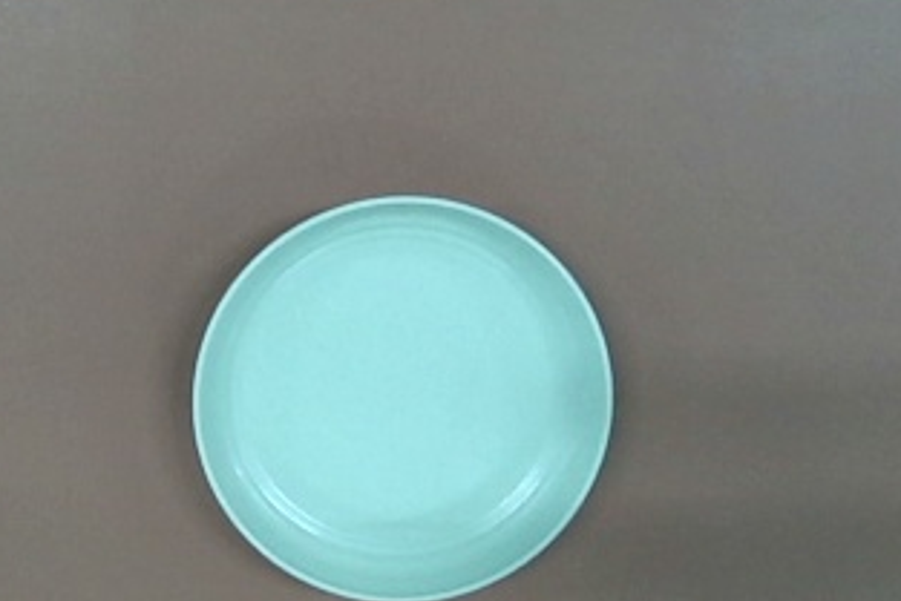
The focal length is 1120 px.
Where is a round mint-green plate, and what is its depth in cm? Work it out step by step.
Pixel: (404, 369)
Endpoints: (194, 401), (611, 401)
Span in the image = 611 − 194 = 417 px
Physical span ≈ 19.7 cm
Distance from the camera = focal length × physical span ÷ span in the image = 1120 × 19.7 ÷ 417 = 52.9 cm
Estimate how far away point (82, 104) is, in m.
0.528
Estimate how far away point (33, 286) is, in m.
0.544
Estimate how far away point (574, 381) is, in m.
0.533
